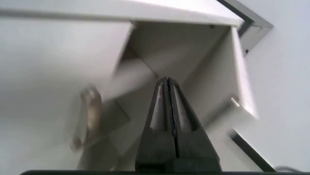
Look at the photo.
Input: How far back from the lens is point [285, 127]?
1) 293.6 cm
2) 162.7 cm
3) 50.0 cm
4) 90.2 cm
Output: 4
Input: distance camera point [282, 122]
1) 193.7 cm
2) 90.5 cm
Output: 2
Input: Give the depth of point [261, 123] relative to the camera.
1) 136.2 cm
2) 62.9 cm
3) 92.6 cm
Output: 3
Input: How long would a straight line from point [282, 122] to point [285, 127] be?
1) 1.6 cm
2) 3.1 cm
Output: 2
